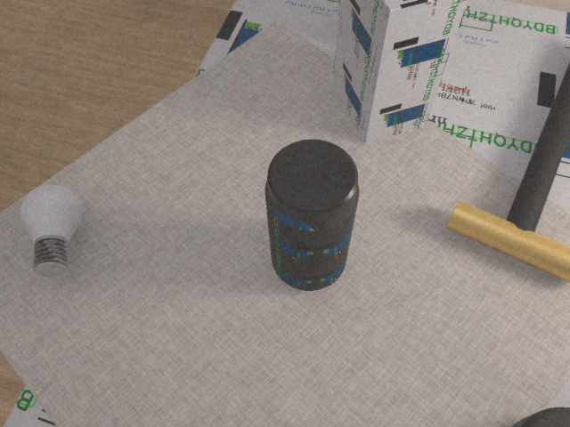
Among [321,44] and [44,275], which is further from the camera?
[321,44]

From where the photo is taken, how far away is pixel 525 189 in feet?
1.495

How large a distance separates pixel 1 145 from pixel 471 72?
61.35 inches

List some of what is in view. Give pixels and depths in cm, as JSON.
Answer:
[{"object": "bulb", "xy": [51, 226], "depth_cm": 42.6}, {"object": "jar", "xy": [311, 212], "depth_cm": 32.4}]

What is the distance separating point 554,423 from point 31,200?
0.425 metres

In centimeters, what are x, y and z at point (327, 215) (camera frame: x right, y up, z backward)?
(2.7, -0.1, -32.9)

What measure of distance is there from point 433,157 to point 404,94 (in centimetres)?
7.3

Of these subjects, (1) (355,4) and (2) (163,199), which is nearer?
(1) (355,4)

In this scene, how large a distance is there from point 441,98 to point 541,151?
11.6 centimetres

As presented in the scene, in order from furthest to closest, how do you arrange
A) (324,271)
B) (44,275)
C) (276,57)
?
(276,57), (44,275), (324,271)

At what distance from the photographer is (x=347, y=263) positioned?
44.7cm

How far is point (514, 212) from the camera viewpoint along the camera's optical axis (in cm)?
44.6

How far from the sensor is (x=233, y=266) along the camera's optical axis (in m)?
0.448

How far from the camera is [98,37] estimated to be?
1.898m

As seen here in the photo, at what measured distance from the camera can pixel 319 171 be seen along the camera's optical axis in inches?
13.33

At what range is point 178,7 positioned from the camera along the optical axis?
77.67 inches

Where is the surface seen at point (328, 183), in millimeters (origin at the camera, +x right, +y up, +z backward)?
(28, 19, -334)

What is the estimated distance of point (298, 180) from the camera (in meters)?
0.335
